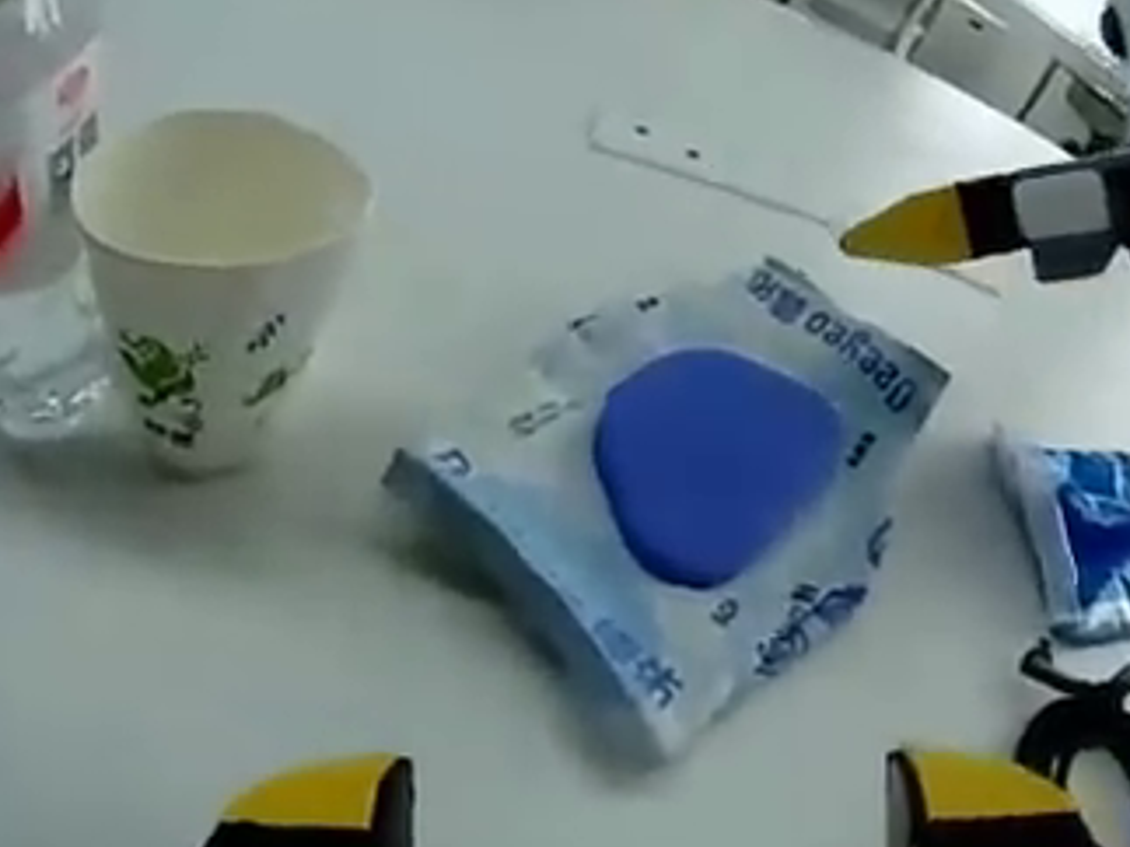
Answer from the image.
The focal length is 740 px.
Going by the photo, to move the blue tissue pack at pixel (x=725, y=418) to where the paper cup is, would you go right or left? Left.
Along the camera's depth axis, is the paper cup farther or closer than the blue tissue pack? Closer.
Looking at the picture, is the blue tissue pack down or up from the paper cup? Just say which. Down.
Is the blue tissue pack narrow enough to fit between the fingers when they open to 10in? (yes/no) Yes.
